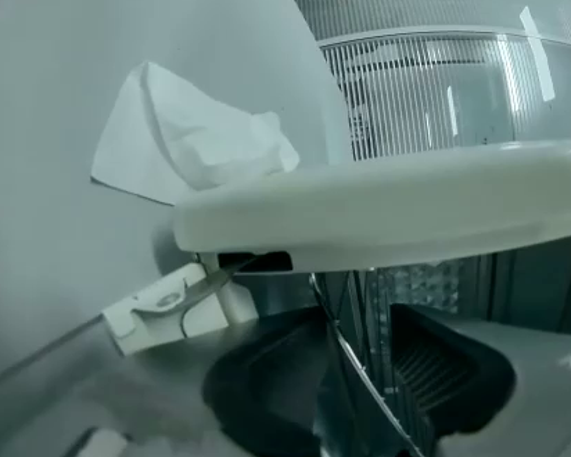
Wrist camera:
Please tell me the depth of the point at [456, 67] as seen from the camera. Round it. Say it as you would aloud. forty-seven centimetres
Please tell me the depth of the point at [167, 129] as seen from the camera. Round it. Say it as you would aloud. eight centimetres
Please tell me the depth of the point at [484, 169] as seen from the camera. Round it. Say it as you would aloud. three centimetres
